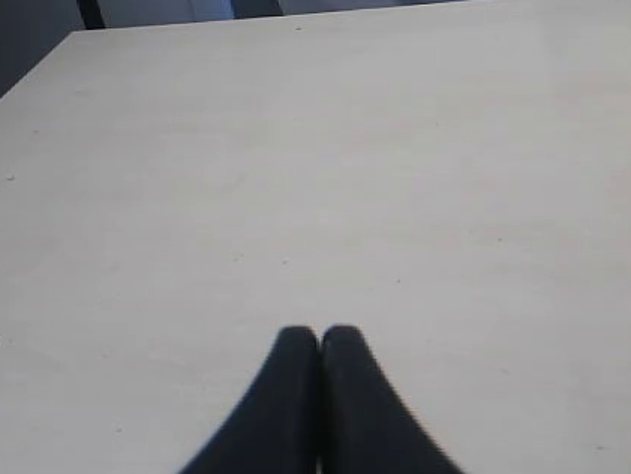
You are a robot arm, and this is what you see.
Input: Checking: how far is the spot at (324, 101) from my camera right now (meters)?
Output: 0.544 meters.
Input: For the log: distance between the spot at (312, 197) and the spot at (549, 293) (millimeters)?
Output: I'd say 156 millimeters.
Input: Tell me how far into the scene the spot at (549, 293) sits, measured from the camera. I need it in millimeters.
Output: 357 millimeters.
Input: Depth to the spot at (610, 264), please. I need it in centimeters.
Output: Maybe 36.5 centimeters.
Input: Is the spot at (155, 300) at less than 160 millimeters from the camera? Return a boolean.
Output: False
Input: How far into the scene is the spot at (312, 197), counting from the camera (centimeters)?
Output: I'd say 45.0 centimeters.
